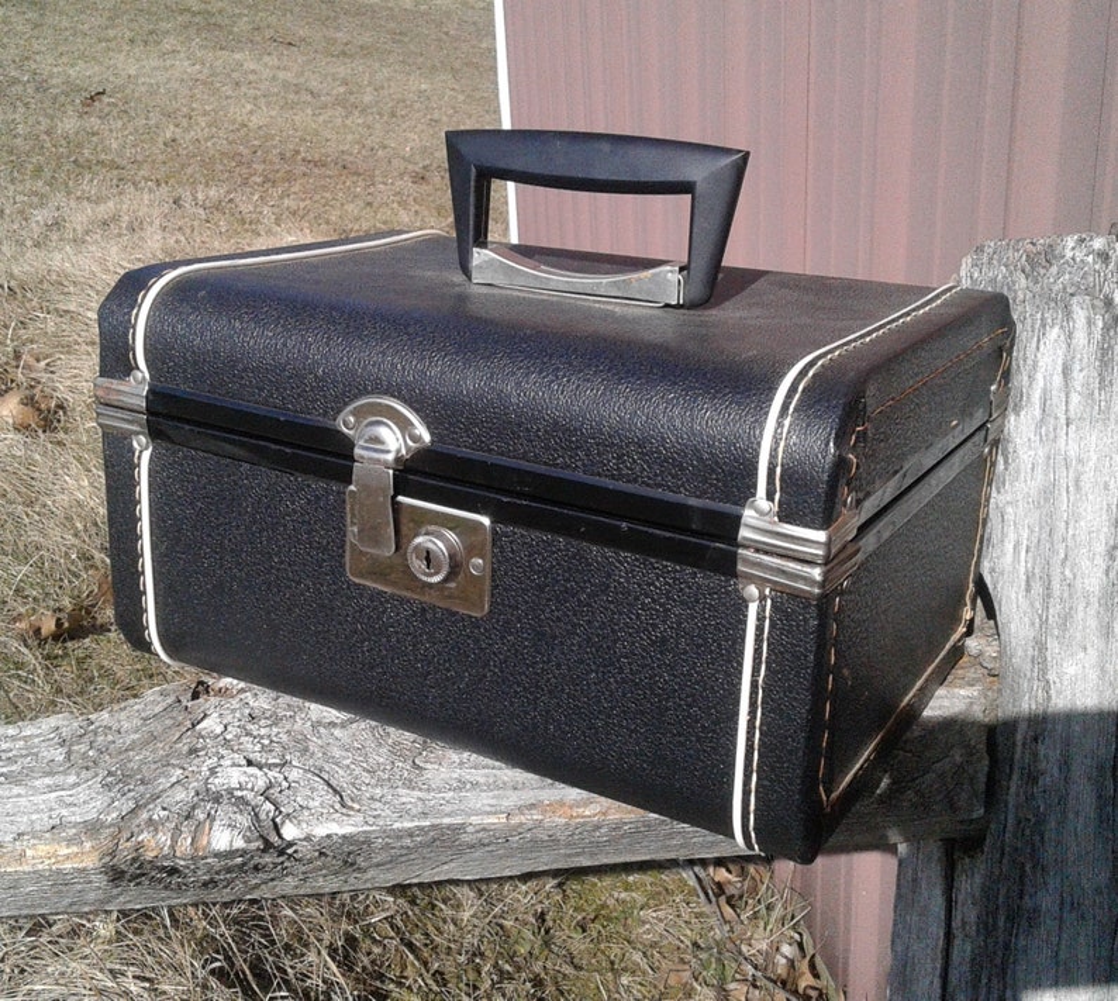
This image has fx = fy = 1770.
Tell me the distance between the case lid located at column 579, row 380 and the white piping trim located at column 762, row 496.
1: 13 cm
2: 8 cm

2: 8 cm

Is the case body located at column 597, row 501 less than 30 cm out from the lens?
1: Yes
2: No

2: No

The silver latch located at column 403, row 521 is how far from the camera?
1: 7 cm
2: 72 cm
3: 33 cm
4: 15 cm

2: 72 cm

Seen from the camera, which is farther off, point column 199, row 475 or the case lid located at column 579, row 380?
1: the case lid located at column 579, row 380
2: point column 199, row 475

2: point column 199, row 475

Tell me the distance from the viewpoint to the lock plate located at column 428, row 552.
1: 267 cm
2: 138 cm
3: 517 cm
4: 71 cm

4: 71 cm

